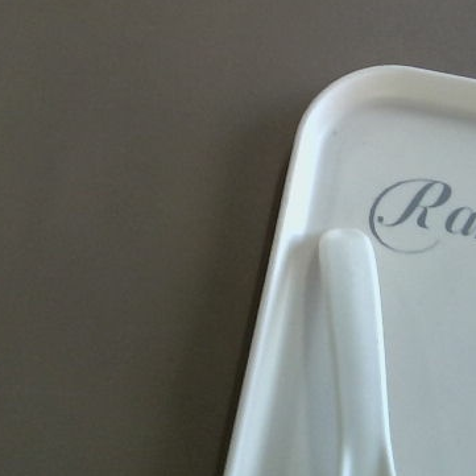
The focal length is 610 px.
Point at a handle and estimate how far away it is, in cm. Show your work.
Position in the image: (347, 259)
Opposite edges: (336, 362), (383, 358)
Span in pixels = √((383 - 336)² + (362 - 358)²) = 47 px
Real span ≈ 1.5 cm
Depth = focal length × real span / span in pixels = 610 × 1.5 / 47 = 19.5 cm
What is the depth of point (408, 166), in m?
0.21
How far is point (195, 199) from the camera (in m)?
0.21
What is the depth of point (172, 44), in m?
0.23
